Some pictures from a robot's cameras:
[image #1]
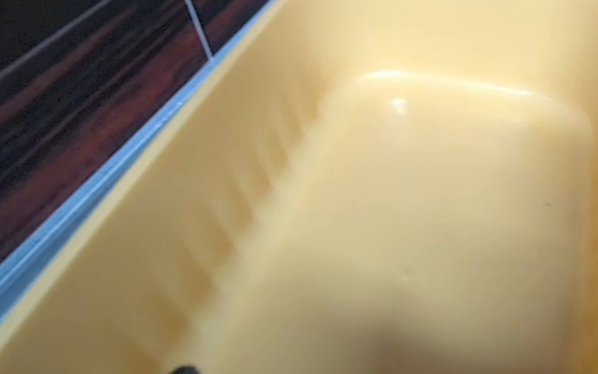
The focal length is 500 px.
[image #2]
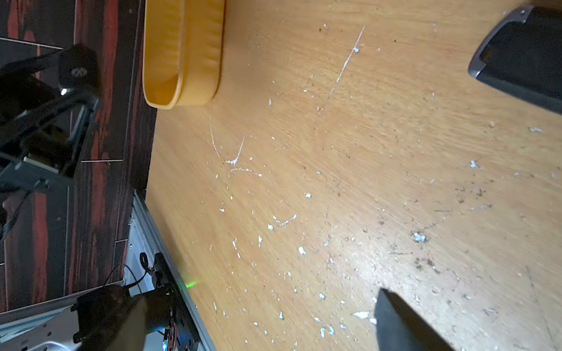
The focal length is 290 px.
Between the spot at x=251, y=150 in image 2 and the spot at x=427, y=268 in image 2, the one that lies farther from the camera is the spot at x=251, y=150 in image 2.
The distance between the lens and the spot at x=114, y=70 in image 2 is 579 millimeters.
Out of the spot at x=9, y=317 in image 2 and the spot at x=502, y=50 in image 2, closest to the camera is the spot at x=502, y=50 in image 2.
